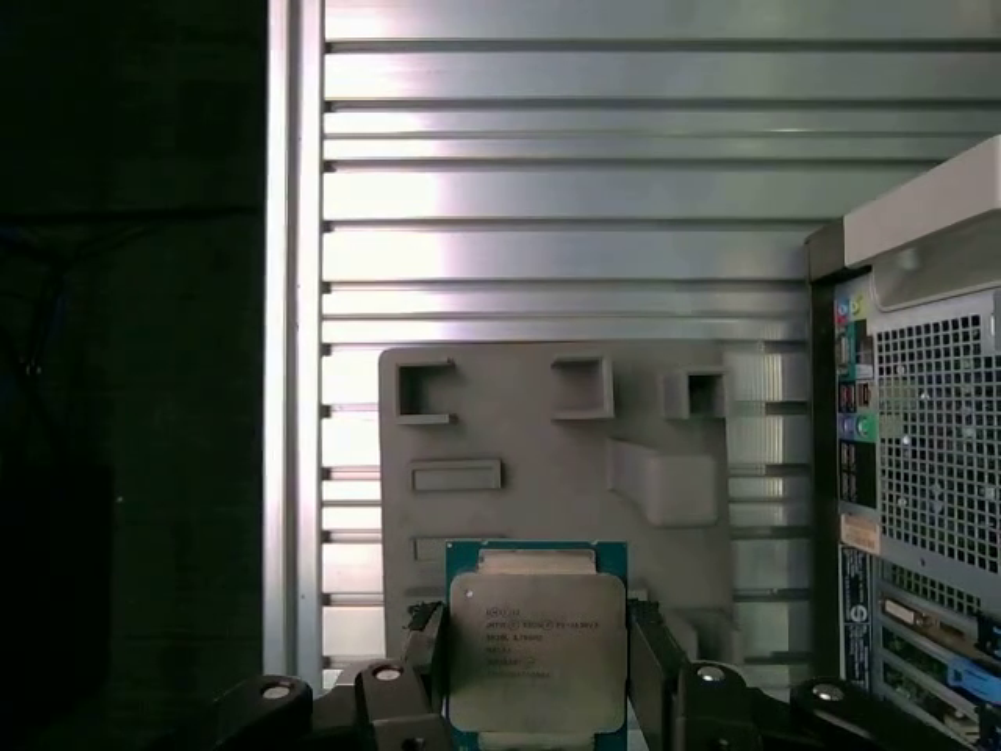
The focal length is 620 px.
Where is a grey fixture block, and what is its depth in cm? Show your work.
Position in the image: (676, 488)
Edges: (663, 454), (663, 526)
Apparent span = 526 − 454 = 72 px
Physical span ≈ 2.9 cm
Depth = focal length × physical span / apparent span = 620 × 2.9 / 72 = 25.0 cm
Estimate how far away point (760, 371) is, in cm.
39.7
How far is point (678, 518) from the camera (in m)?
0.249
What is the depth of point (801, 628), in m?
0.392
